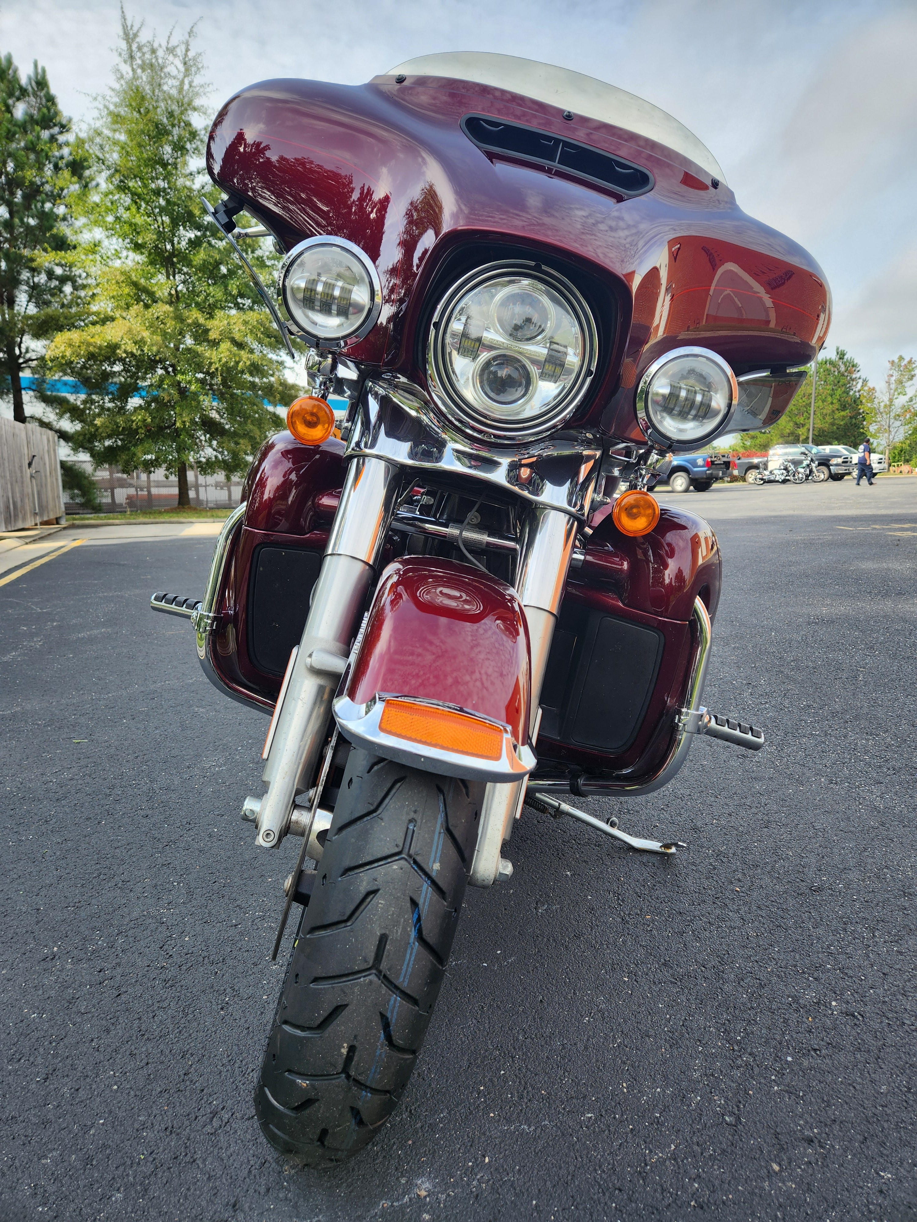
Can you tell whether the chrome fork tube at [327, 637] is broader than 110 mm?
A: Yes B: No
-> B: No
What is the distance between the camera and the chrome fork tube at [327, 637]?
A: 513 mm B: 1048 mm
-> B: 1048 mm
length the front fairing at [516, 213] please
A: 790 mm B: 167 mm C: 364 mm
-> A: 790 mm
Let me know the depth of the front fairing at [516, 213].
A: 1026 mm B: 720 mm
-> A: 1026 mm
